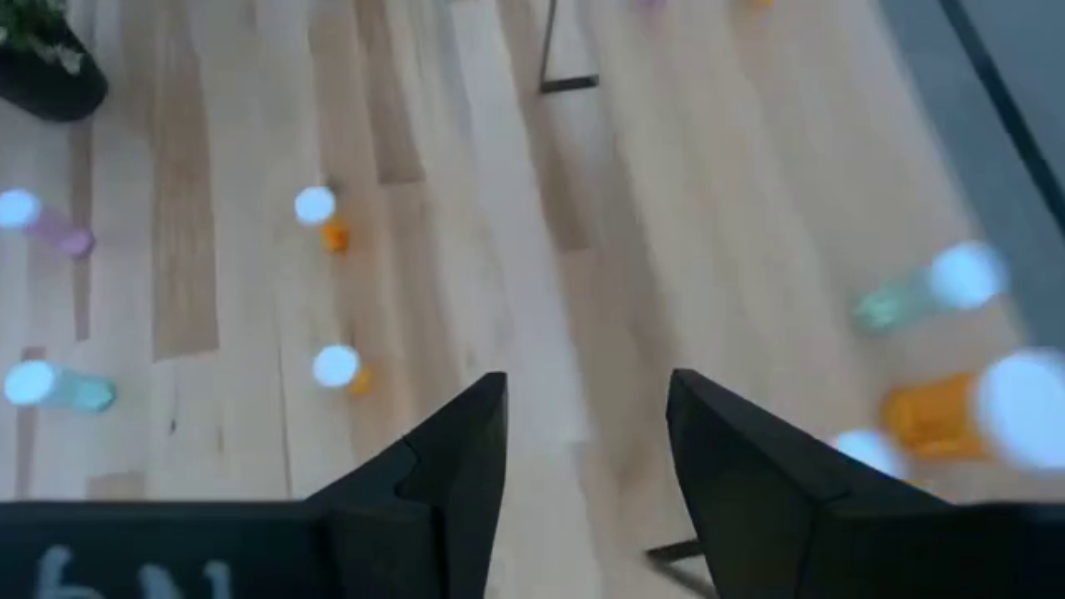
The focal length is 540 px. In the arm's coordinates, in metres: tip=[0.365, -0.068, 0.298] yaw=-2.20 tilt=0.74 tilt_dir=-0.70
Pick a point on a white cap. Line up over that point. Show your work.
White cap: pixel (1022, 381)
Going straight down, the gripper lands at: (526, 481)
Error right in the image ≈ 0.192 m
Error up in the image ≈ 0.028 m
Image right, in the arm's axes = (cos(yaw), sin(yaw)) = (cos(-2.20), sin(-2.20)) = (-0.589, -0.808)
Image up, in the arm's axes = (-sin(yaw), cos(yaw)) = (0.808, -0.589)
Move = error right × image right + error up × image up = 0.192 × (-0.589, -0.808) + 0.028 × (0.808, -0.589) = (-0.090, -0.172) m
Target = tip + move = (0.365, -0.068) + (-0.090, -0.172) = (0.275, -0.240) m
Length of the move = √((-0.090)² + (-0.172)²) = 0.194 m
Lined up before the move (within 0.02 m)? 0.194 ≥ 0.02, so no
